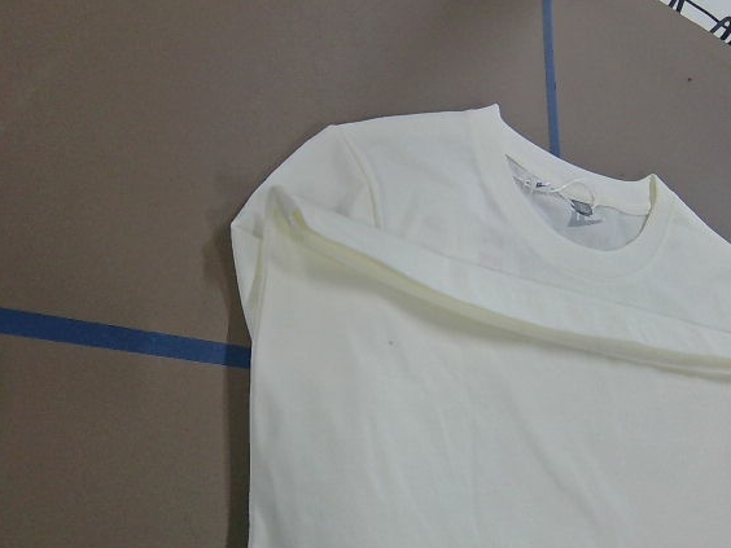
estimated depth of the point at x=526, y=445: 35.0 cm
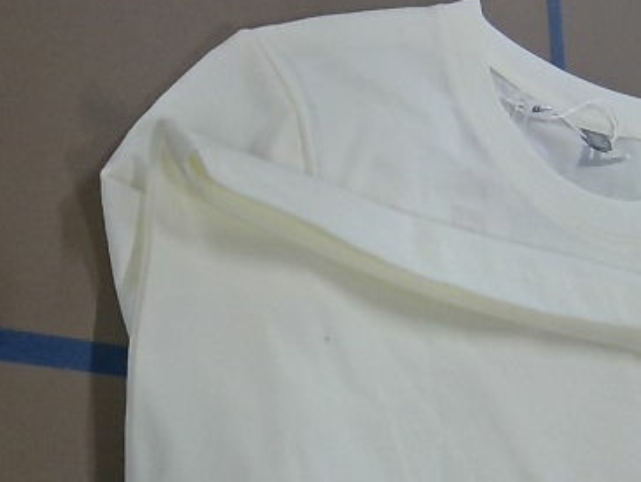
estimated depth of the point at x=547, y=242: 38.9 cm
